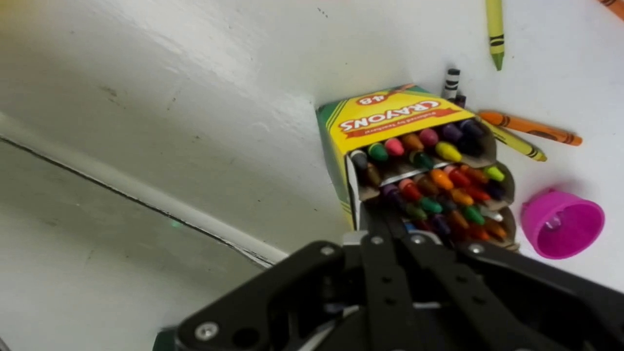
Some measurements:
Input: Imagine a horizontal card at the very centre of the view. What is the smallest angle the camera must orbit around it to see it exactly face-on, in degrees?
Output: 27 deg
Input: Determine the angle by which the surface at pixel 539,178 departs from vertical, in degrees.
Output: 90 deg
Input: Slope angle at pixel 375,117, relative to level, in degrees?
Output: 88 deg
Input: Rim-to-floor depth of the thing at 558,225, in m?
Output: 0.025 m
